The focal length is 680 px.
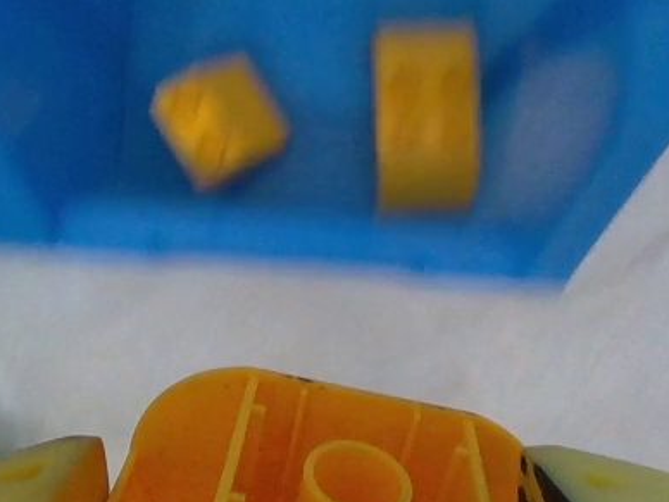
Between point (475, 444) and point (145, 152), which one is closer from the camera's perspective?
point (475, 444)

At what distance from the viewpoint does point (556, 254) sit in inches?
6.81

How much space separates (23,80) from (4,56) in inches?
0.44

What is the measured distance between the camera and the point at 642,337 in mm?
245

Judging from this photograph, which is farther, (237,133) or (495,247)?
(237,133)

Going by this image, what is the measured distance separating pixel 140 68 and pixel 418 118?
100mm

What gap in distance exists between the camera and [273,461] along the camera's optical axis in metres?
0.091

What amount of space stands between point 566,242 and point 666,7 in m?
0.059

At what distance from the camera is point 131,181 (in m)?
0.234

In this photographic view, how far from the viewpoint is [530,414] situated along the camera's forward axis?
244 mm

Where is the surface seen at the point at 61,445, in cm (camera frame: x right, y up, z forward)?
(-3.5, -2.5, 8.7)

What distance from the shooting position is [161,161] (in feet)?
0.770

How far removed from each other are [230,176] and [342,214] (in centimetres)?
4.4

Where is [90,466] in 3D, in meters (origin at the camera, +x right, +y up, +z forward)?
(-0.030, -0.027, 0.084)

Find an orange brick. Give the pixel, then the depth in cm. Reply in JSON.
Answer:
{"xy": [323, 476], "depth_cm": 8.4}

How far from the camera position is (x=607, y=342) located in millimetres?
244

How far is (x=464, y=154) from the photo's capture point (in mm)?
219

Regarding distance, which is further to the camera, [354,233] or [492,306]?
[492,306]
